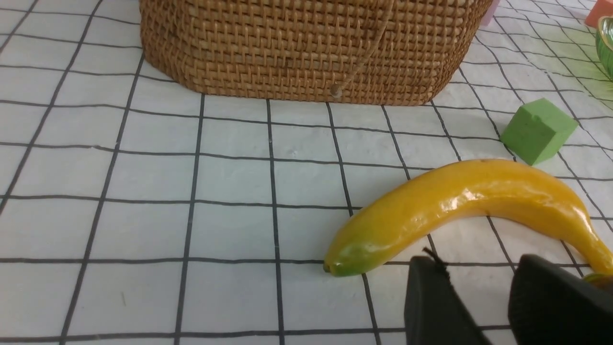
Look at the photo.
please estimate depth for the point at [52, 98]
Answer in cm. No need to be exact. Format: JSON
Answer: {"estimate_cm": 29}
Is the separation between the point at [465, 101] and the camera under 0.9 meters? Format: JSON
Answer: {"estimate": true}
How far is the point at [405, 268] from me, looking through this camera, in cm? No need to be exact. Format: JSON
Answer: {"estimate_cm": 25}
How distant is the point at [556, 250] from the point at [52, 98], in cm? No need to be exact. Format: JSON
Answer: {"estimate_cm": 35}
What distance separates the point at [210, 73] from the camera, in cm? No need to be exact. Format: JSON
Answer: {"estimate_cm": 31}
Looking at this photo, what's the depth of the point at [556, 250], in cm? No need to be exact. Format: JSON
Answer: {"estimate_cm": 28}
